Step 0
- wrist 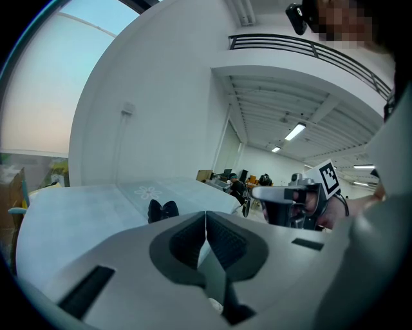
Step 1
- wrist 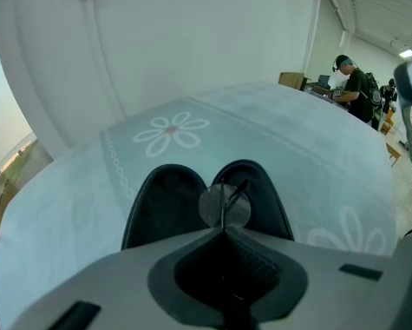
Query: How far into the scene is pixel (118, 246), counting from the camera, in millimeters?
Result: Around 120 mm.
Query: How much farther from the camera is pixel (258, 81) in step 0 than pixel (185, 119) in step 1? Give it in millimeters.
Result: 999 mm.
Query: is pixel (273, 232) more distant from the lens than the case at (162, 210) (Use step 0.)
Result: No.
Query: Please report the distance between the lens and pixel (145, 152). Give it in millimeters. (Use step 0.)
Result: Around 803 mm.
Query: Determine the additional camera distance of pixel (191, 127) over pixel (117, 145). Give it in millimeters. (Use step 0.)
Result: Around 682 mm.
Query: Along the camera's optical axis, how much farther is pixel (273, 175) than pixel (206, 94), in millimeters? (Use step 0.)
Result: Around 3029 mm.
